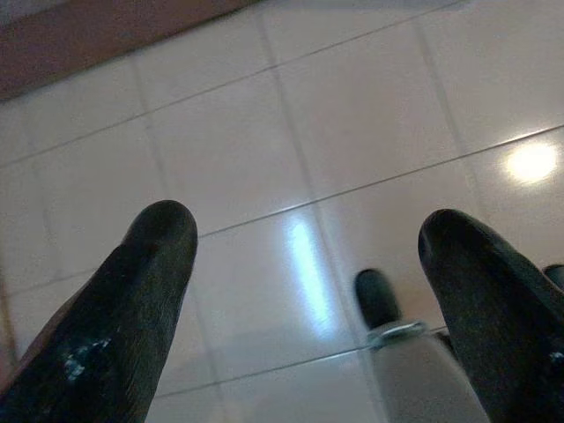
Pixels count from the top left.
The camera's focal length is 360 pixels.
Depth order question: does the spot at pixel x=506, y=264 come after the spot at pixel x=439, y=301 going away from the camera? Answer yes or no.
No.
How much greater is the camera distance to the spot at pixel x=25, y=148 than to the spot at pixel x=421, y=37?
Estimated 0.179 meters.
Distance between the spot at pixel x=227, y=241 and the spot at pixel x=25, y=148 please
That's roughly 0.578 meters.
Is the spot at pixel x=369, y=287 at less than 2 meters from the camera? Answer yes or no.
Yes.
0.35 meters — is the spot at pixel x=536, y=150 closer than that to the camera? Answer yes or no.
No.
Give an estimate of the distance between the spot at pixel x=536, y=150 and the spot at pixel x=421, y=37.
Approximately 0.303 meters.
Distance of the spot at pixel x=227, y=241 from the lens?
Maybe 0.729 meters.
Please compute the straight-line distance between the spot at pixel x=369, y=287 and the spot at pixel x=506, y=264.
I get 0.604 meters.
